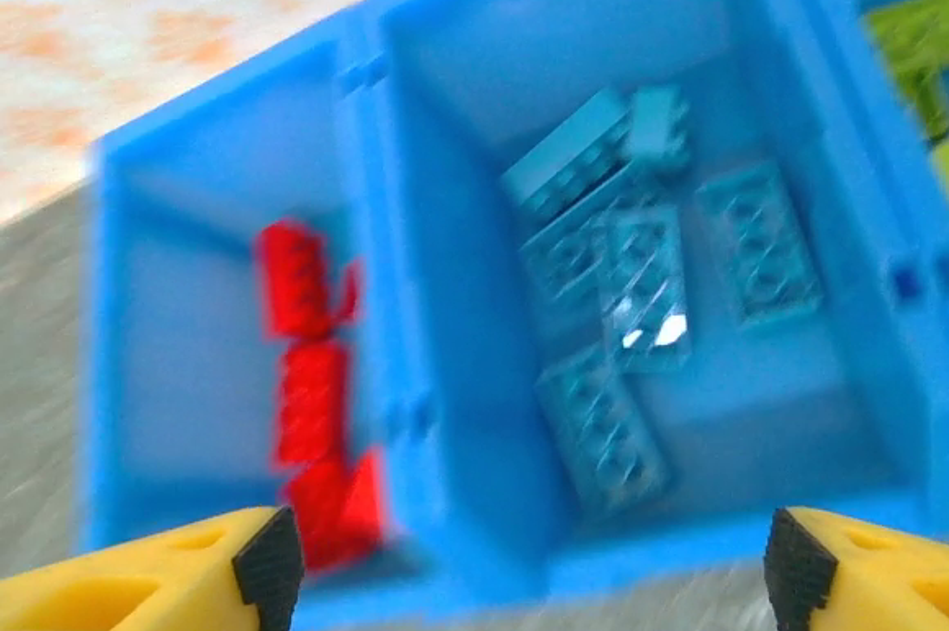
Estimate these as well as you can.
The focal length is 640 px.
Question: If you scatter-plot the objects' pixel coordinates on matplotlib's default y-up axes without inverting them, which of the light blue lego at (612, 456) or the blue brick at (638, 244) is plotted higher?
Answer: The light blue lego.

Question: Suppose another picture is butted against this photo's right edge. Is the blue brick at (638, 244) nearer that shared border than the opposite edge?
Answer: Yes.

